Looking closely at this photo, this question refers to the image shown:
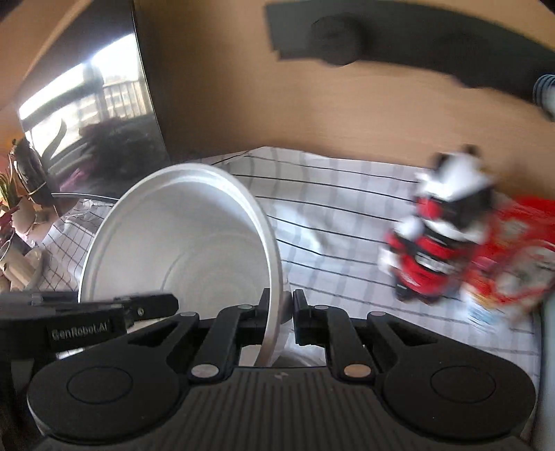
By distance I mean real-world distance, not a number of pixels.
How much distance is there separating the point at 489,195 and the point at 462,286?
16.0 centimetres

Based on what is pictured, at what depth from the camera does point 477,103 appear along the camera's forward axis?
21.6 centimetres

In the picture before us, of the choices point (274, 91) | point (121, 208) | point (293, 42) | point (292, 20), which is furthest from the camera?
point (274, 91)

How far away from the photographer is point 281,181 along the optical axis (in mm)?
433

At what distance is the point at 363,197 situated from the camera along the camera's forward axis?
405 millimetres

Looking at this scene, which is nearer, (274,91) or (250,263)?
(250,263)

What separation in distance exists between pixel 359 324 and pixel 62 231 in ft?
2.632

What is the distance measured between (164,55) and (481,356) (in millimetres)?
519

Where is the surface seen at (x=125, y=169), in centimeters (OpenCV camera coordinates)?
(-29.2, -12.1, 41.3)

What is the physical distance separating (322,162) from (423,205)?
179mm

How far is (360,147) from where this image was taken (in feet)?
1.134

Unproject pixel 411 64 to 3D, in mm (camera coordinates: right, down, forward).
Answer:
(149, -193, 221)

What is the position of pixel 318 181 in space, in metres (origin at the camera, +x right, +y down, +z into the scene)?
(0.061, -0.085, 0.417)

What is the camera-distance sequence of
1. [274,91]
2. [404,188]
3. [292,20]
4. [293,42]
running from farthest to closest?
[404,188]
[274,91]
[293,42]
[292,20]

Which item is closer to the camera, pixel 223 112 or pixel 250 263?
pixel 250 263

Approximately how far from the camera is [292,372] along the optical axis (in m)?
0.055

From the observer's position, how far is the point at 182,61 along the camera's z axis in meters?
0.342

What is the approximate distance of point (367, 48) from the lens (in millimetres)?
227

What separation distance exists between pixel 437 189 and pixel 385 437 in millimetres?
241

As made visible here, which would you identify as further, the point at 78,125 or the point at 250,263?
the point at 78,125

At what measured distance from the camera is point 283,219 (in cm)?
42.8

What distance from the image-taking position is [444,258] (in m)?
0.257

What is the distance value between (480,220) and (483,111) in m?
0.147
